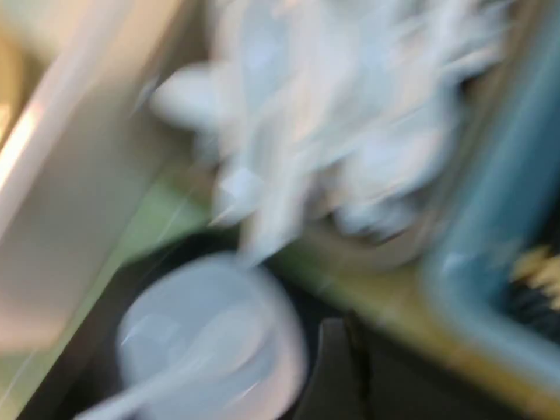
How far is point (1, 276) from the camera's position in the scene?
35.5 cm

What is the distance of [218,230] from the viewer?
16.08 inches

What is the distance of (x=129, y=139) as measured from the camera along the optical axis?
1.340 feet

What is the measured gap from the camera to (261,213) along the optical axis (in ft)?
0.932

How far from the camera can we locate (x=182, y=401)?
36.8 centimetres

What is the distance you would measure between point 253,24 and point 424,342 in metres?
0.221

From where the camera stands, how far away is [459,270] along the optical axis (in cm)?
25.5

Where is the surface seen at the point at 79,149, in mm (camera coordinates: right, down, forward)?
(-139, -42, 366)

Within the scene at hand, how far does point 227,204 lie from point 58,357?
216mm

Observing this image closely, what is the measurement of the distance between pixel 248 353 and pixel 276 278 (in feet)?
0.184

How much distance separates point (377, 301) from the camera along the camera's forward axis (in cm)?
35.4

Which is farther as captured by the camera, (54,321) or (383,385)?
(54,321)

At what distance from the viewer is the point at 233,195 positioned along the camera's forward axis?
293 millimetres

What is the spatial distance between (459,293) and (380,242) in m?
0.047

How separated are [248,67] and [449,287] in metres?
0.170

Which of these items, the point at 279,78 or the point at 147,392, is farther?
the point at 147,392

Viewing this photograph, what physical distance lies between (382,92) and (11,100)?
0.852ft

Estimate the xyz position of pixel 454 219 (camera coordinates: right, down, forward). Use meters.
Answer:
(0.087, 0.005, 0.266)

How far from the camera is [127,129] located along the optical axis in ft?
1.311

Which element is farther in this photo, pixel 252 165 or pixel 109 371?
pixel 109 371

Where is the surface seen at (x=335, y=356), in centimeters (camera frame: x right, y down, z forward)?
(1.0, 2.7, 9.6)
